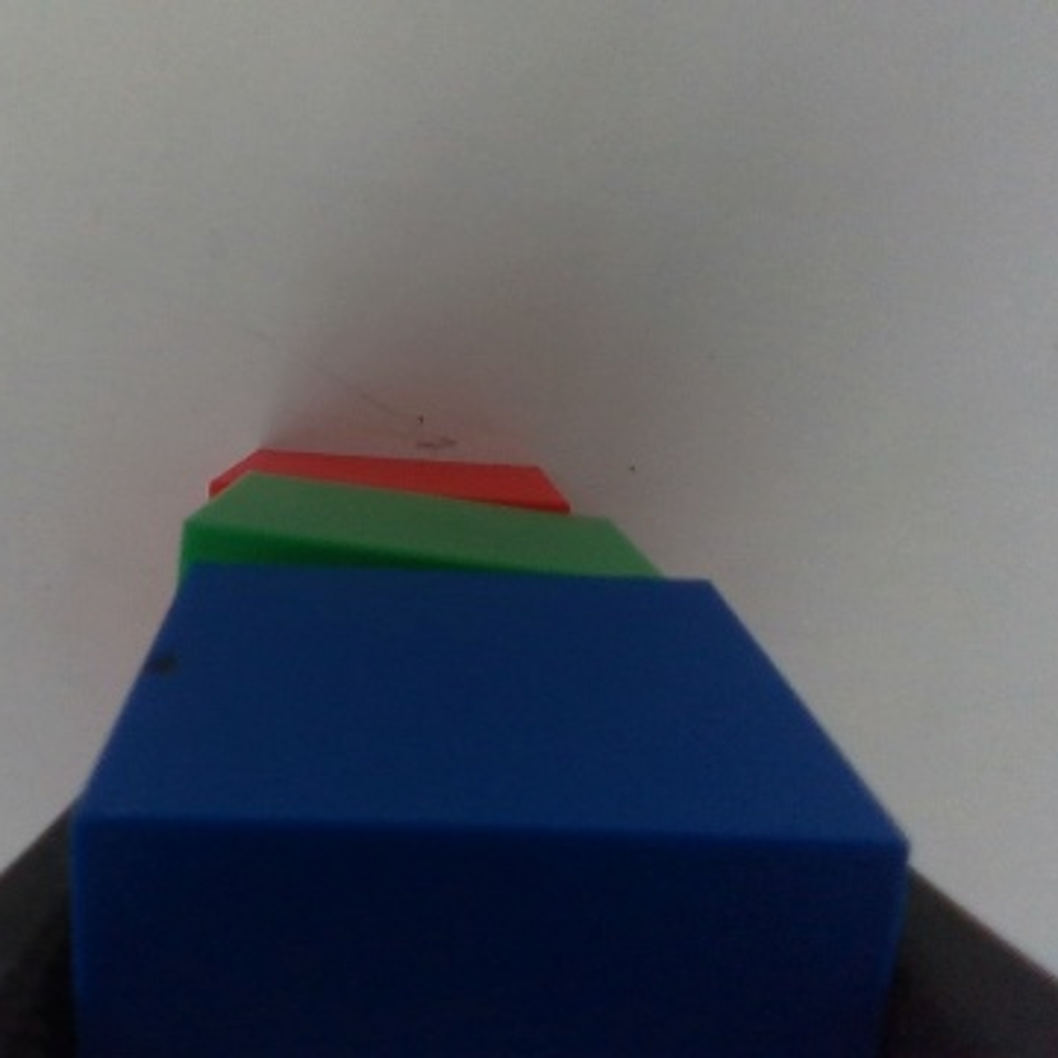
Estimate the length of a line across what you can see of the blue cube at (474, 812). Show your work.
Actual size: about 5.5 cm
Edges: (74, 812), (883, 812)
Apparent size = 883 - 74 = 809 px
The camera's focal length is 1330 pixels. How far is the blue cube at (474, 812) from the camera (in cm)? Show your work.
Depth = focal length * actual size / apparent size = 1330 * 5.5 / 809 = 9.0 cm
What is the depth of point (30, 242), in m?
0.216
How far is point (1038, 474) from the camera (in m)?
0.231
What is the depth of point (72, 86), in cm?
21.3
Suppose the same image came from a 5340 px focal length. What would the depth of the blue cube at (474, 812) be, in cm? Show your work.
Depth = focal length * actual size / apparent size = 5340 * 5.5 / 809 = 36.3 cm
